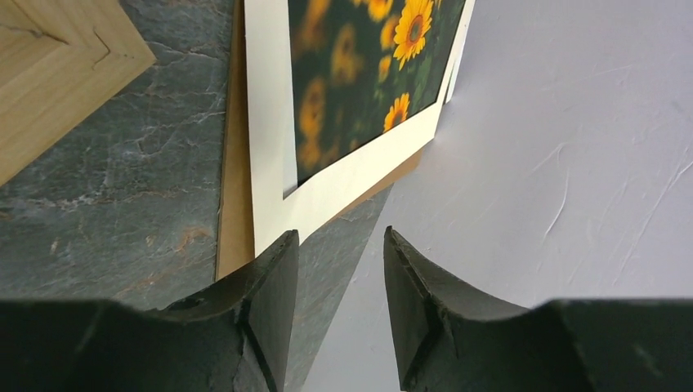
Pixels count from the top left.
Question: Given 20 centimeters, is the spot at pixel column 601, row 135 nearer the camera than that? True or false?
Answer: False

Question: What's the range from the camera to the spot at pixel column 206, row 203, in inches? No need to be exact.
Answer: 6 inches

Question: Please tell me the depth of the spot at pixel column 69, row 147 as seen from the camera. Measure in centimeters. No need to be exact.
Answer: 10 centimeters

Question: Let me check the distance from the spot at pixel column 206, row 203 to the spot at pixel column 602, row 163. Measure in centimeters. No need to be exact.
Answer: 37 centimeters

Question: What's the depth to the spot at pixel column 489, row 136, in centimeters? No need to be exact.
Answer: 39 centimeters

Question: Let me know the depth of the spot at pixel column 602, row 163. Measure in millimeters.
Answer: 350 millimeters

